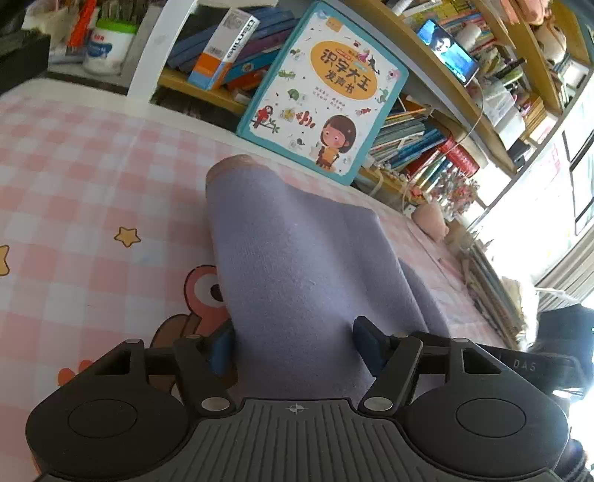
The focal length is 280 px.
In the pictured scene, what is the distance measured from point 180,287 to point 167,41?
357mm

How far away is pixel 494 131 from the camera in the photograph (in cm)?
51.1

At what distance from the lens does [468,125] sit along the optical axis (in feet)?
2.016

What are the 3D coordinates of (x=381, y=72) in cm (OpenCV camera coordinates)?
(15.7, -34.7, 42.2)

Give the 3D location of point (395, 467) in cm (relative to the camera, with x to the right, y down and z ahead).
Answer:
(1.9, 4.1, 4.0)

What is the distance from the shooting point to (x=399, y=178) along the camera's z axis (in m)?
0.627

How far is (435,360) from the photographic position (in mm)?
84

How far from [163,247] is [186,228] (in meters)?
0.032

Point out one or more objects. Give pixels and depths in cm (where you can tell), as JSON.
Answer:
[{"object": "tub", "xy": [104, 48]}, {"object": "white shelf post", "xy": [156, 55], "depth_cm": 28.4}, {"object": "pink checked cloth", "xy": [74, 185], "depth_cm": 16.8}, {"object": "bookshelf", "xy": [445, 74], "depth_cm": 40.3}, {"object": "folded lavender garment", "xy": [297, 259]}]

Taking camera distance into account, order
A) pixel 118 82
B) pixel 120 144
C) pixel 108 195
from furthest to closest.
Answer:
pixel 118 82
pixel 120 144
pixel 108 195

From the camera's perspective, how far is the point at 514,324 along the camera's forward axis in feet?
1.550

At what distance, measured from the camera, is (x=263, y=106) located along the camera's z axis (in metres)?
0.393

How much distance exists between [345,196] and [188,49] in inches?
15.38

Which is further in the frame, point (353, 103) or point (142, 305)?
point (353, 103)

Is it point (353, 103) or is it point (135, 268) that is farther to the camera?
point (353, 103)

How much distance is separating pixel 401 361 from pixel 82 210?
222 millimetres

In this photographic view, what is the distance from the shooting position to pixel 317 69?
387 millimetres

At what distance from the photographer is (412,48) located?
1.297 ft
